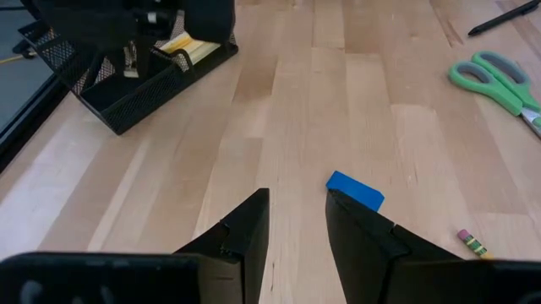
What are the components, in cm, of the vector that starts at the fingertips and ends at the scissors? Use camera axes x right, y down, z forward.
[25.0, -9.8, 19.6]
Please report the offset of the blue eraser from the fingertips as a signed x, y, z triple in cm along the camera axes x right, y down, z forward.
[7.4, 1.7, 13.4]
